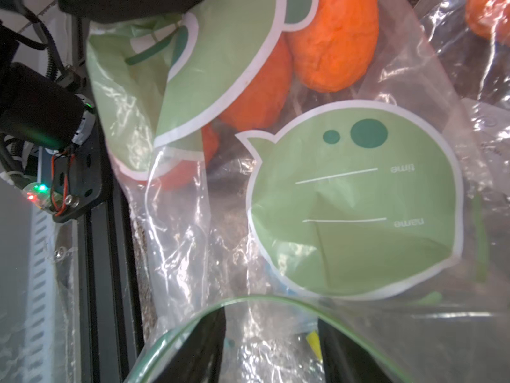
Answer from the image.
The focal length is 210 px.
[request] Is moving up or moving down in the wrist cam view what aims the gripper at the oranges at (330,43)? Tell me briefly.
[reply] Shift up.
[request] alignment move for the round green label at (353,199)? Tell me briefly.
[reply] Just 3.6 cm to the right and 4.2 cm up.
[request] Tell me the distance from the camera to the round green label at (353,199). Tell me briefly.
[reply] Maybe 9.5 cm.
[request] Is the oranges at (330,43) leftward or rightward of the gripper? Tell me briefly.
[reply] Right.
